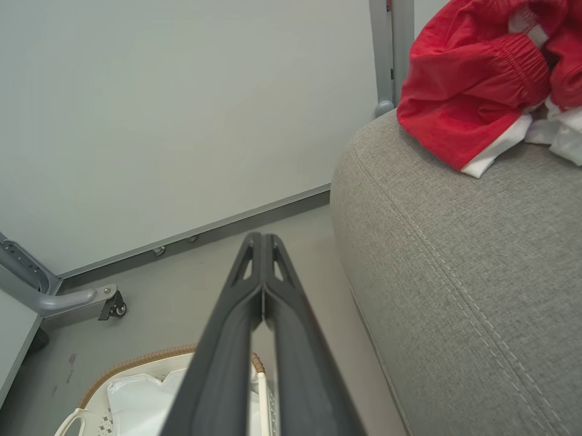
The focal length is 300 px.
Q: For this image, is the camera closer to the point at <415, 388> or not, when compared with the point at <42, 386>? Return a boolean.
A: True
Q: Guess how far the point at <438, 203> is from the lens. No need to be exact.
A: 260mm.
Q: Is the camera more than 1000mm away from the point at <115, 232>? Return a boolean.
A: False
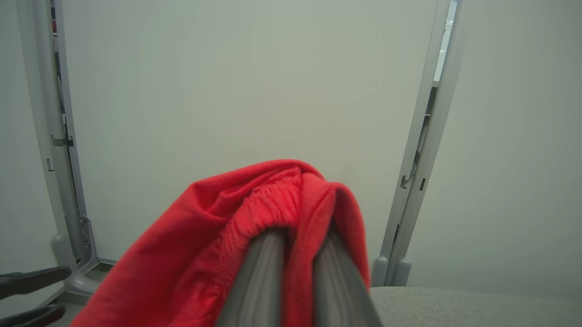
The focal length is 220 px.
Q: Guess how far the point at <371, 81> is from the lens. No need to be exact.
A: 551mm.
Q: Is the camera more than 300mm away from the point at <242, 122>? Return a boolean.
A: True
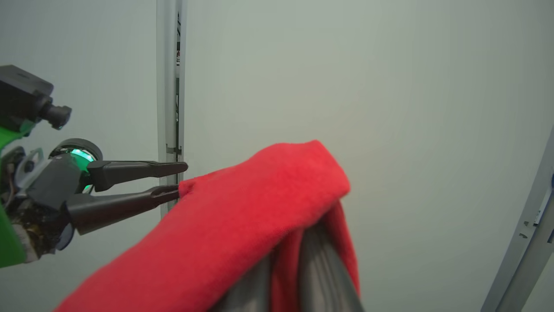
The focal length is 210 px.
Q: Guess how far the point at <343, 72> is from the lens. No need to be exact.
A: 507mm.
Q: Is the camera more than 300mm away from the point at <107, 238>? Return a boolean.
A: True
